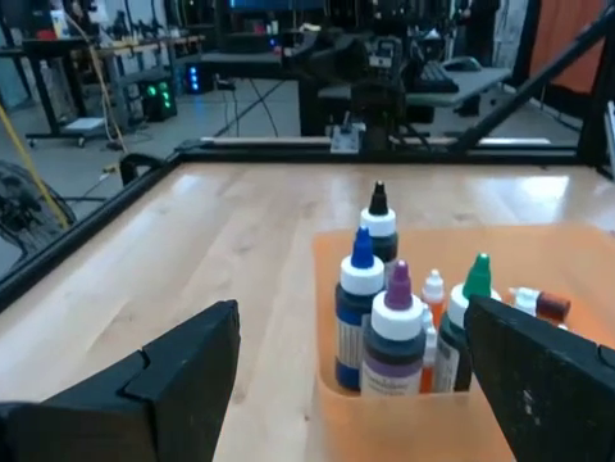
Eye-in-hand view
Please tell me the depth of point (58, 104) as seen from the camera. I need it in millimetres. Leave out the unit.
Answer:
4364
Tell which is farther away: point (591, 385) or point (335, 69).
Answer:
point (335, 69)
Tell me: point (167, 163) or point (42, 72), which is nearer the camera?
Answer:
point (167, 163)
